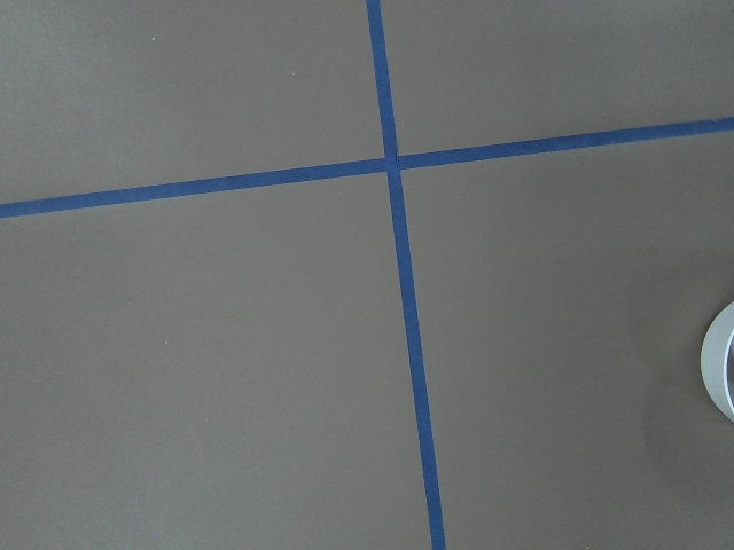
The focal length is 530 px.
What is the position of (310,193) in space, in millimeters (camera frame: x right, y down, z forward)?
(-41, -61, 383)

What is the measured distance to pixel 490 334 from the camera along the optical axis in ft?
1.25

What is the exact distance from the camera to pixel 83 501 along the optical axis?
38.3 cm

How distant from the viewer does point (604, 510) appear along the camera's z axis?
1.247 feet

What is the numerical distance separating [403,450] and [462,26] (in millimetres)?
307

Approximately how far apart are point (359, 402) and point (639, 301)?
213mm

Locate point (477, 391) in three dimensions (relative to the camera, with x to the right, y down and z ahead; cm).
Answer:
(7.9, 8.1, 38.2)

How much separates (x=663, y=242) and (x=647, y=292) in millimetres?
38

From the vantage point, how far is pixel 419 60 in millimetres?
383

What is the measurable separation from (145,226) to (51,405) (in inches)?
5.74

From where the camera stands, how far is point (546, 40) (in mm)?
383

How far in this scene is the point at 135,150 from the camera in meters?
0.38

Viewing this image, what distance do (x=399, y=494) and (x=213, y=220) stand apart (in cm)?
23.7

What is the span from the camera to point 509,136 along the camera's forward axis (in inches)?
15.07

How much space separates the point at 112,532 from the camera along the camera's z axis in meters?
0.38

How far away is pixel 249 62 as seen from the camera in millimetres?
384

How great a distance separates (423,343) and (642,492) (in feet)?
0.62

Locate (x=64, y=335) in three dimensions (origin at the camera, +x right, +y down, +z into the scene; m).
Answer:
(-0.218, 0.041, 0.384)
